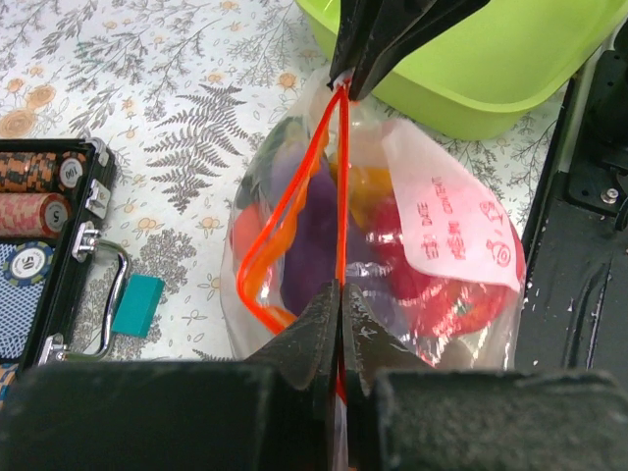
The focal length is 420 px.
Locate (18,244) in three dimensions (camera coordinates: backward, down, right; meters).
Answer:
(-0.380, 0.008, -0.254)

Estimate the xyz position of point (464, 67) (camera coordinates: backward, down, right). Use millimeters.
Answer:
(-451, -184, 165)

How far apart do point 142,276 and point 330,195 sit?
25.5 cm

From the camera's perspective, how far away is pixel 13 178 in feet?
1.291

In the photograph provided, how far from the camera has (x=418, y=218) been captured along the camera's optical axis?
0.532ft

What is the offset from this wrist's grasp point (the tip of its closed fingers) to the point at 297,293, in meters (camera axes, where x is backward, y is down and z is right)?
(-0.014, 0.002, -0.015)

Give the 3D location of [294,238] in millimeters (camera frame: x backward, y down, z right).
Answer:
(-171, 1, -7)

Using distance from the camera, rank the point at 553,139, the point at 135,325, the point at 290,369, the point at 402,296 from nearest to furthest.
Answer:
the point at 290,369
the point at 402,296
the point at 135,325
the point at 553,139

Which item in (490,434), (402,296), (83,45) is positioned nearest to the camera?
(490,434)

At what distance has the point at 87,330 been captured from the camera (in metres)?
0.369

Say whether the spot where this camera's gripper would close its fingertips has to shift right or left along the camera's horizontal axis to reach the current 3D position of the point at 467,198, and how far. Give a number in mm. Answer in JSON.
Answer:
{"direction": "right", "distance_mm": 53}

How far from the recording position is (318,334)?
3.78 inches

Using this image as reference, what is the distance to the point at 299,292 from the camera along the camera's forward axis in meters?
0.163

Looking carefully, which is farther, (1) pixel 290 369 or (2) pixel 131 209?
(2) pixel 131 209

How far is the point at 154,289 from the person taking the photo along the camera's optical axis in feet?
1.200

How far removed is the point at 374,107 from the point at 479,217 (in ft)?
0.998

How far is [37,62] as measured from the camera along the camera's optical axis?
50.9 cm

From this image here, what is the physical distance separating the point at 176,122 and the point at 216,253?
0.529ft

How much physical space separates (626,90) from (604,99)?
0.031m

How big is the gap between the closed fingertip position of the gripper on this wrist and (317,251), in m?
0.023

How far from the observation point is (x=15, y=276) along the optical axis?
362mm

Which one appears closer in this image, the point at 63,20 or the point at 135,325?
the point at 135,325

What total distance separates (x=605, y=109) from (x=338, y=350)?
0.405 meters

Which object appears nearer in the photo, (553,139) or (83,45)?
(553,139)

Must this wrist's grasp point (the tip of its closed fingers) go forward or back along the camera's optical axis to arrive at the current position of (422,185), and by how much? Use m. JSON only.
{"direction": "forward", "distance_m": 0.022}

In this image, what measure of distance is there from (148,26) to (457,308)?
52.6 cm

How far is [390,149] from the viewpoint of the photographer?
183 mm
